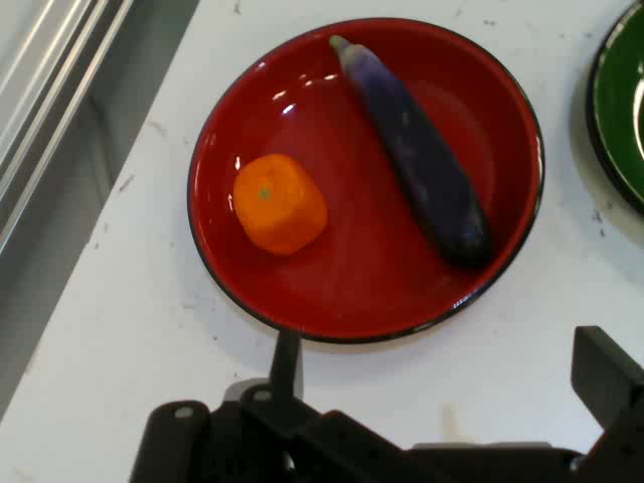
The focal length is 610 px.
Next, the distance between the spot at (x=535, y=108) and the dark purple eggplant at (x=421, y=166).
0.11 m
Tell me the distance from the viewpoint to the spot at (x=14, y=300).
0.65 m
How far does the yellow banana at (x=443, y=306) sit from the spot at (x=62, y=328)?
not found
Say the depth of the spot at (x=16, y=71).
0.58 m
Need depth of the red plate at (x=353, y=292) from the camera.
0.42 m
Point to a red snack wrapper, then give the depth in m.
red snack wrapper not found
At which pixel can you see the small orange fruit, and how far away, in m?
(x=279, y=202), 0.40 m
